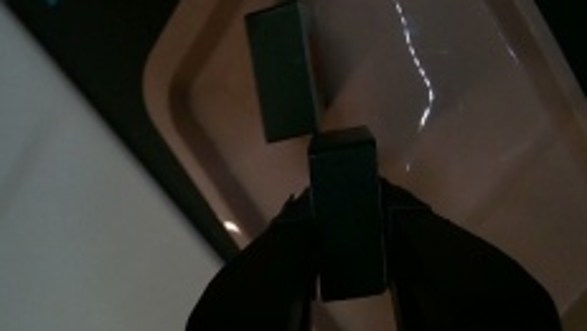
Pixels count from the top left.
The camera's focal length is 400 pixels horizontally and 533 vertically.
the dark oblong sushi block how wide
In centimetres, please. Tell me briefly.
Maybe 2.0 cm.
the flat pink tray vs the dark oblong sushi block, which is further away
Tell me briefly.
The flat pink tray sits farther back.
